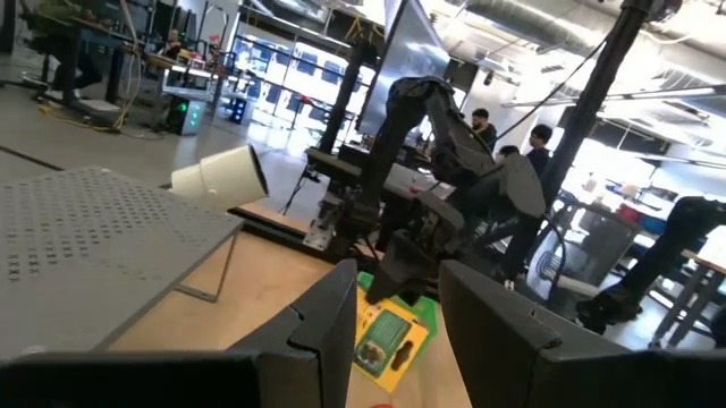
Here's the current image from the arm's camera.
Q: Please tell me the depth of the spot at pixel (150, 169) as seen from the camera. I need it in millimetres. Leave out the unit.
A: 3092
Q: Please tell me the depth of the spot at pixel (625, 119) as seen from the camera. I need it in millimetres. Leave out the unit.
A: 4898
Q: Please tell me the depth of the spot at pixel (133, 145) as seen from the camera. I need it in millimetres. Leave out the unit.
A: 3484
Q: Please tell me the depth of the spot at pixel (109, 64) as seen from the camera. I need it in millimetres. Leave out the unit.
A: 3832
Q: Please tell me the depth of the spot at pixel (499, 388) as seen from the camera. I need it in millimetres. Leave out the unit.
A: 70
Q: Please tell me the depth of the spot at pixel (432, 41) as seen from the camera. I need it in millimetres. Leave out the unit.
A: 1338
